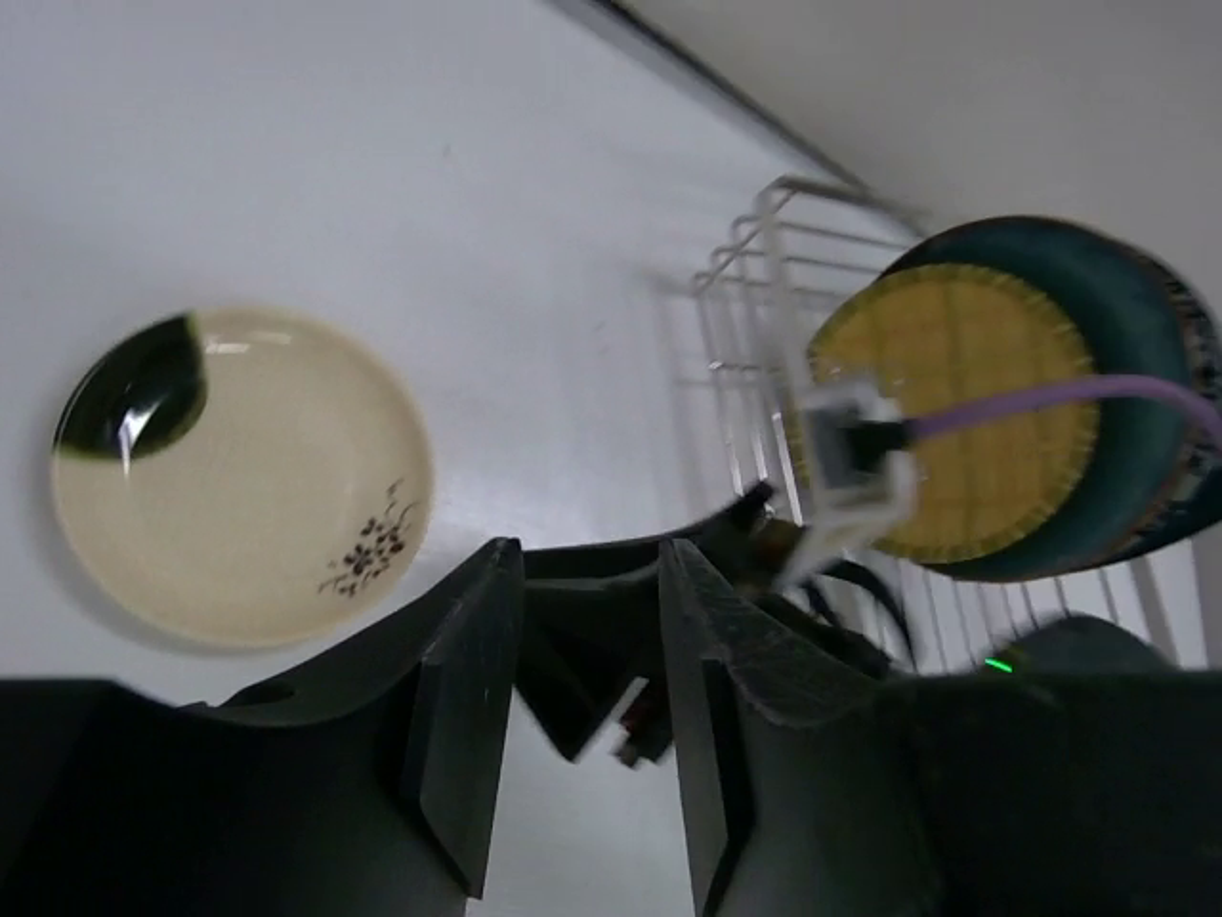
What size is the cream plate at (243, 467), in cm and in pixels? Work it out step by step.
Real span ≈ 15.4 cm
Edges: (242, 308), (242, 644)
Apparent span = 644 - 308 = 336 px
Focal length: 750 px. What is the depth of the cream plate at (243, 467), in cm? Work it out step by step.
Distance from the camera = focal length × real span / apparent span = 750 × 15.4 / 336 = 34.4 cm
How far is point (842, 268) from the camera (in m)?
0.606
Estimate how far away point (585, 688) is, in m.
0.266
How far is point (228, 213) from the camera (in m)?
0.357
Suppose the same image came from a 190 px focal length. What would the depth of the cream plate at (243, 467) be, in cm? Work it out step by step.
Distance from the camera = focal length × real span / apparent span = 190 × 15.4 / 336 = 8.7 cm
